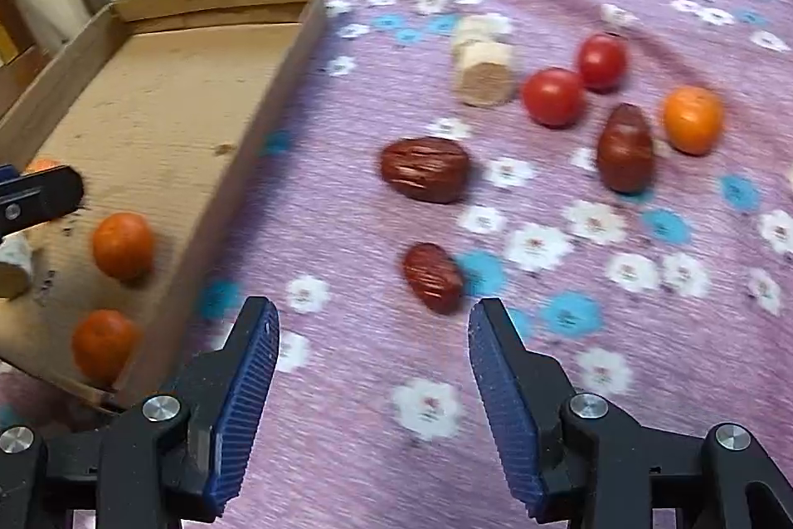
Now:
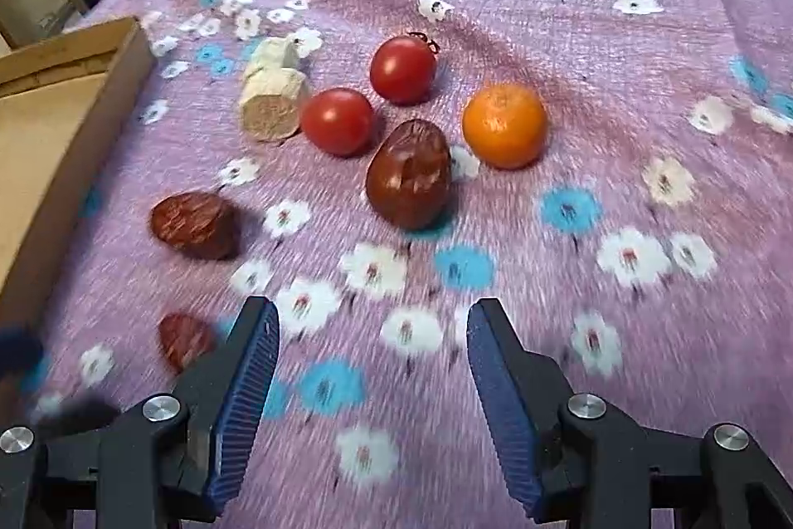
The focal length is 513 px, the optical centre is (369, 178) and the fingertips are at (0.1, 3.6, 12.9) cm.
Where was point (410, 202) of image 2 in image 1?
[634, 168]
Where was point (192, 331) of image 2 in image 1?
[439, 263]
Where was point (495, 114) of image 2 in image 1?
[691, 108]
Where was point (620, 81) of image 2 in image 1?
[763, 100]
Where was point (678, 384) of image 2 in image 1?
out of view
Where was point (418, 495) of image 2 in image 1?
[649, 405]
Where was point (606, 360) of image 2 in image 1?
[773, 303]
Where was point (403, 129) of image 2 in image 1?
[620, 110]
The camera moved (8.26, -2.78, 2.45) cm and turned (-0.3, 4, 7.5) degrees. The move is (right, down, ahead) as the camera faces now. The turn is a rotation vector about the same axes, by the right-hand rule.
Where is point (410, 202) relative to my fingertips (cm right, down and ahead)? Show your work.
Same point in image 1: (634, 168)
Lens distortion: too large to triangulate
Depth by eye ≈ 17.9 cm
Right of the camera = (x - centre x) × depth / focal length = (410 - 369) × 17.9 / 513 = 1.4 cm
Down from the camera = (y - centre y) × depth / focal length = (202 - 178) × 17.9 / 513 = 0.8 cm
Offset = (right, down, depth) - fingertips = (1.4, 0.8, 17.9) - (0.1, 3.6, 12.9) = (1.3, -2.8, 5.0) cm
Between the fingers? no
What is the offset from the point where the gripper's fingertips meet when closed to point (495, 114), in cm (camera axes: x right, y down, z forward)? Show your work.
Same point in image 1: (691, 108)
Lens distortion: too large to triangulate
Depth by eye ≈ 18.8 cm
Right of the camera = (x - centre x) × depth / focal length = (495 - 369) × 18.8 / 513 = 4.6 cm
Down from the camera = (y - centre y) × depth / focal length = (114 - 178) × 18.8 / 513 = -2.3 cm
Offset = (right, down, depth) - fingertips = (4.6, -2.3, 18.8) - (0.1, 3.6, 12.9) = (4.5, -5.9, 5.9) cm
Between the fingers? no
